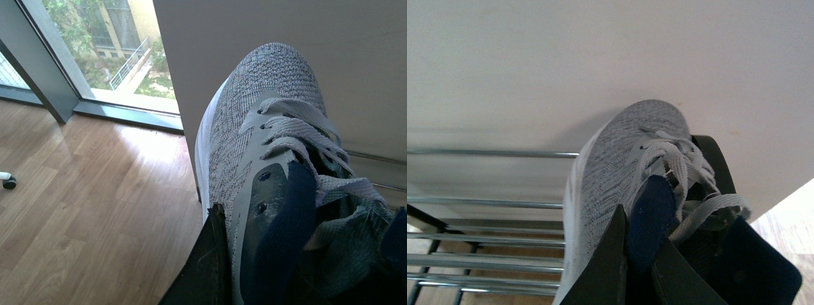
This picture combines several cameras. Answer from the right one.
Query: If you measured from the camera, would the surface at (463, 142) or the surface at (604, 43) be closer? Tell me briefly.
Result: The closer one is the surface at (604, 43).
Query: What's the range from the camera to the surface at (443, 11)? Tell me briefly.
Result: The surface at (443, 11) sits about 0.199 m away.
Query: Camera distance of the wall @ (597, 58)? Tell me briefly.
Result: Around 0.227 m.
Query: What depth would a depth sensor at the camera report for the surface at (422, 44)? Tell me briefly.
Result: The depth is 0.219 m.
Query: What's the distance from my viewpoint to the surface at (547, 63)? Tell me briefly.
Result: I'd say 0.232 m.
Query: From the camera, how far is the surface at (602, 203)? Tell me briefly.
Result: I'd estimate 0.124 m.
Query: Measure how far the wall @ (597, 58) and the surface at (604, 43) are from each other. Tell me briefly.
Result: Estimated: 0.016 m.
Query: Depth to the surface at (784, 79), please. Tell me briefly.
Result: I'd estimate 0.246 m.
